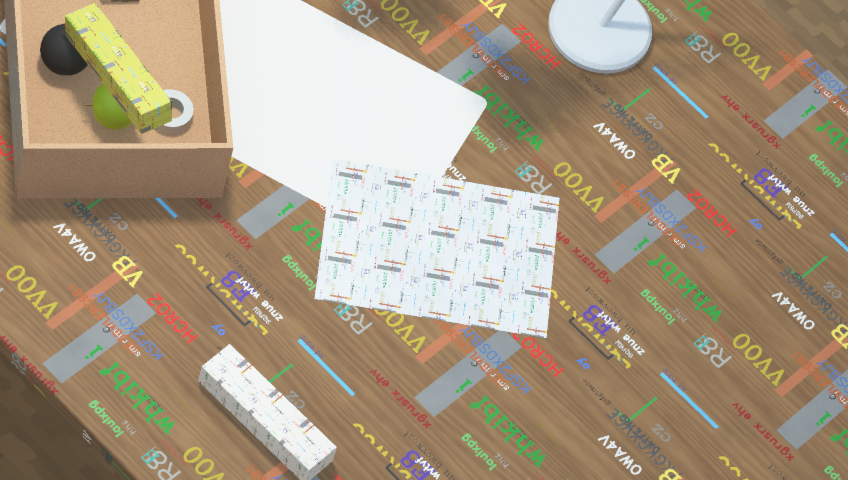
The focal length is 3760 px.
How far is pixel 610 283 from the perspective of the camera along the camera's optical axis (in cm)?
480.0

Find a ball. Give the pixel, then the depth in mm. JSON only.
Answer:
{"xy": [60, 53], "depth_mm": 4764}

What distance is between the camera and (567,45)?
4.953 m

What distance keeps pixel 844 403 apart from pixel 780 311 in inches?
5.84

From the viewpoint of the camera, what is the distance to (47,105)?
478.8cm

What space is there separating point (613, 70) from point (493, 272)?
35.6 centimetres

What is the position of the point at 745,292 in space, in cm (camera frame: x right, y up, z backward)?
(41.2, -6.7, -482.7)

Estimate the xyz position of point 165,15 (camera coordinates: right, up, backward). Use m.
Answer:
(-0.336, 0.292, -4.888)

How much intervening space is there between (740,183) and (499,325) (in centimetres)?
40.4

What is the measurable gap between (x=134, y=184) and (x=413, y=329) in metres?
0.394

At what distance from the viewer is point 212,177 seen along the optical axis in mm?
4721

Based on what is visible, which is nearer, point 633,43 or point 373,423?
point 373,423

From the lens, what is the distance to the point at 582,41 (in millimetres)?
4961

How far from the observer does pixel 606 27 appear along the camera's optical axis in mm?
4979

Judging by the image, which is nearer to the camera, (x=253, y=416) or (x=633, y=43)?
(x=253, y=416)

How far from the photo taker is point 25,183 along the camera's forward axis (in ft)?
15.372

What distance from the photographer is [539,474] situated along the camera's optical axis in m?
4.643
